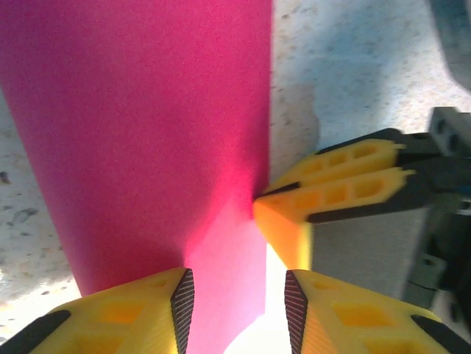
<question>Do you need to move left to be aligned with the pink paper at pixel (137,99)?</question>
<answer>Yes.</answer>
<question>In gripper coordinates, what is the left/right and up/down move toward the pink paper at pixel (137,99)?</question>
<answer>Left by 29 millimeters; up by 55 millimeters.</answer>
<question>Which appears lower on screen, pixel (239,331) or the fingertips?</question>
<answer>Pixel (239,331).</answer>
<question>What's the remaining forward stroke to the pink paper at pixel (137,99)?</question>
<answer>15 millimeters.</answer>
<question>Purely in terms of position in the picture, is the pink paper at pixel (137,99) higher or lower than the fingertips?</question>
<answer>Higher.</answer>
